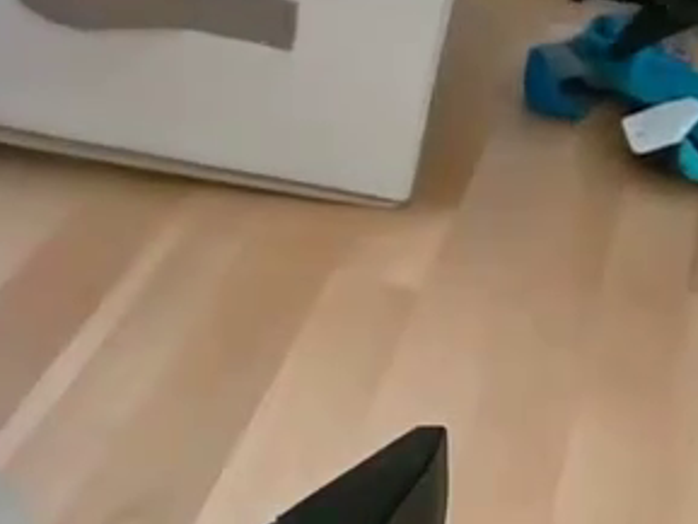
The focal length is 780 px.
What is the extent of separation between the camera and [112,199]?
469mm

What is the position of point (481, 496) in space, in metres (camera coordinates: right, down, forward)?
(0.059, 0.104, 0.338)

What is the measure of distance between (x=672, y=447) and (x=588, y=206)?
0.563 feet

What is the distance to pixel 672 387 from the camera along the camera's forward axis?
0.377 m

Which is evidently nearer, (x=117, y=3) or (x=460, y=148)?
(x=117, y=3)

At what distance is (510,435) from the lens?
1.180 ft

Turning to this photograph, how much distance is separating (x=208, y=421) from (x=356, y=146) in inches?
6.47

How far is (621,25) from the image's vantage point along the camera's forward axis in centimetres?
50.5

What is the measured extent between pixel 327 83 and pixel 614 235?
0.618 feet

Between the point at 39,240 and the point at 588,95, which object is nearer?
the point at 39,240

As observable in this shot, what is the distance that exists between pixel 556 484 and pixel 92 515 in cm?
19.8

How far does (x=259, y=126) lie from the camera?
1.420 feet

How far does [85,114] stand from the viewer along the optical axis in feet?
1.449

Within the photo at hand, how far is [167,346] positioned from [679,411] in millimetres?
255

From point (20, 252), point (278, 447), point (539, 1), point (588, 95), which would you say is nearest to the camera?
point (278, 447)

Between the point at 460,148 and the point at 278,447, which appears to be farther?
the point at 460,148

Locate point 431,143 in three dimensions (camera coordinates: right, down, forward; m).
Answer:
(0.054, -0.076, 0.510)

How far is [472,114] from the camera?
53.1 centimetres

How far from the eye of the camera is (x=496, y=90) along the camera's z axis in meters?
0.551

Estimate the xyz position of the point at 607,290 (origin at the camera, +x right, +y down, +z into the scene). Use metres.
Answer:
(0.145, 0.015, 0.423)

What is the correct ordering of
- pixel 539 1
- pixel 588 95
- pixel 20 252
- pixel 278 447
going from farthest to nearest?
pixel 539 1
pixel 588 95
pixel 20 252
pixel 278 447

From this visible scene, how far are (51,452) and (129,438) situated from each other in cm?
3.1

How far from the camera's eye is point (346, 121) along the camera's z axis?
16.61 inches
